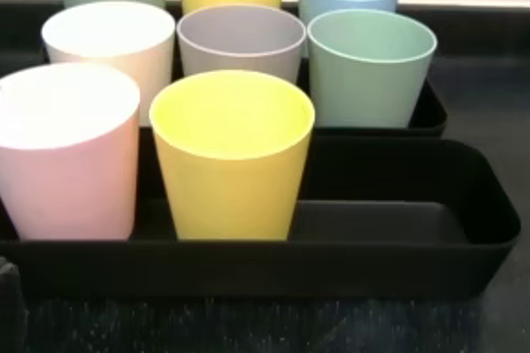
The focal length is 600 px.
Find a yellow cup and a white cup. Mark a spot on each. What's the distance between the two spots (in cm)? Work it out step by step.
Yellow cup: pixel (232, 114), depth ≈ 30.5 cm
White cup: pixel (52, 114), depth ≈ 30.2 cm
Difference in the image plane ≈ 9.1 cm
Depth difference = 30.5 − 30.2 = 0.3 cm
Total distance = √(difference in the image plane² + depth difference²) = √(9.1² + 0.3²) = 9.1 cm
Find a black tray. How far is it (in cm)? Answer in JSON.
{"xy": [407, 223], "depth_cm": 34.5}
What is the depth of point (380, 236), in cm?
33.6
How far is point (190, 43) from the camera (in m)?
0.331
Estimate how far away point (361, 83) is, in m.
0.336
